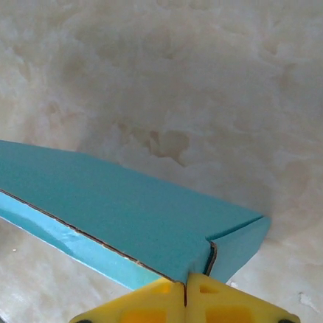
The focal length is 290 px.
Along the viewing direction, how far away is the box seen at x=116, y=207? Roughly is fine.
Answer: About 130 millimetres.
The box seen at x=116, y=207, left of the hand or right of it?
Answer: Left.
